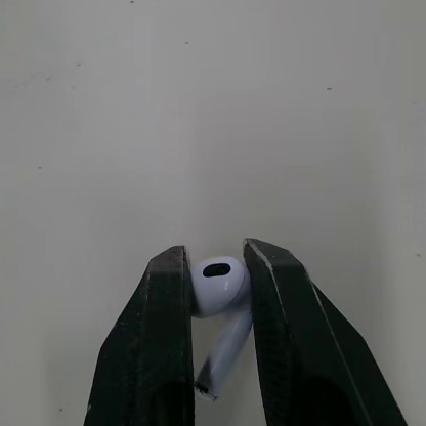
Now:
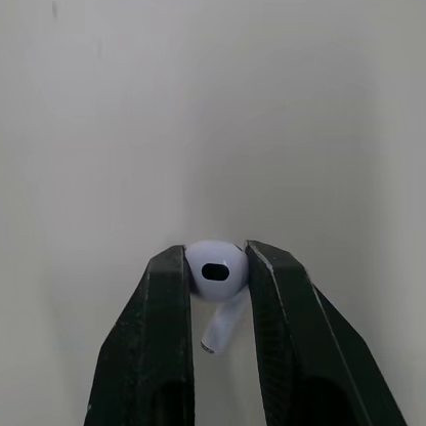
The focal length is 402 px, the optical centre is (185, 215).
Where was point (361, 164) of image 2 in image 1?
[369, 144]
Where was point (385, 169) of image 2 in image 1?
[393, 151]
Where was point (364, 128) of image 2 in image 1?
[371, 109]
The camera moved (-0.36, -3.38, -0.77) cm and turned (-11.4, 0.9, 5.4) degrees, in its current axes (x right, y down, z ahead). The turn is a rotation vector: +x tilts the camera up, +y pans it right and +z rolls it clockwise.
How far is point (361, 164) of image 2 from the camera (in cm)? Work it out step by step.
Same point in image 1: (369, 144)
Lens distortion: small
With the camera's turn undone = (369, 144) rotated by (11.4, -0.9, -5.4) degrees = (361, 40)
Disparity in y = 40 - 164 = -124 px
Pixels from centre = 40 - 215 = -175 px
Depth = (focal length × move down - pixels from centre × move ahead) / disparity = (402 × (-3.38) - (-175) × (-0.77)) / (-124) = (-1358.76 - 134.75) / (-124) = -1493.51 / (-124) = 12.0 cm
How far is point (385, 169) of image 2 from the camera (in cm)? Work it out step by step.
Same point in image 1: (393, 151)
Lens distortion: small
With the camera's turn undone = (393, 151) rotated by (11.4, -0.9, -5.4) degrees = (386, 46)
Disparity in y = 46 - 169 = -123 px
Pixels from centre = 46 - 215 = -169 px
Depth = (focal length × move down - pixels from centre × move ahead) / disparity = (402 × (-3.38) - (-169) × (-0.77)) / (-123) = (-1358.76 - 130.13) / (-123) = -1488.89 / (-123) = 12.1 cm
